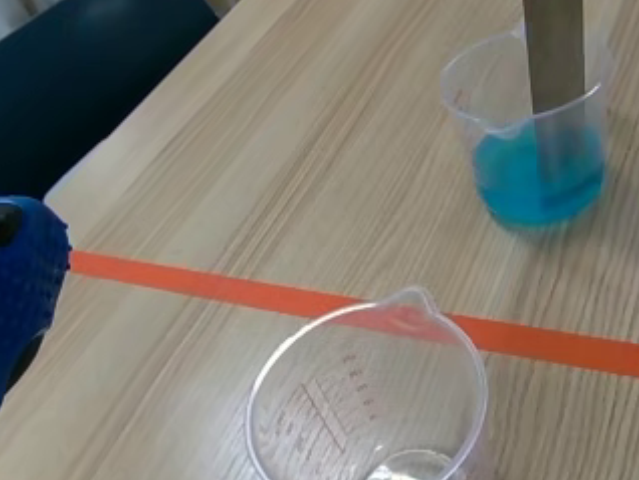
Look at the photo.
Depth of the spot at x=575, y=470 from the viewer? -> Its depth is about 347 mm.
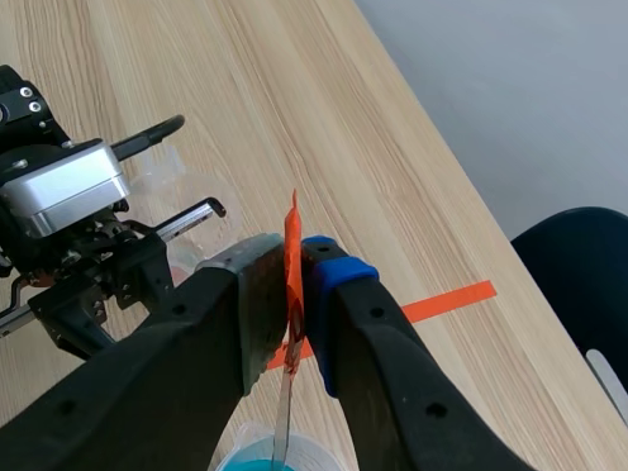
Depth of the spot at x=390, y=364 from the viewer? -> Its depth is about 75 mm.
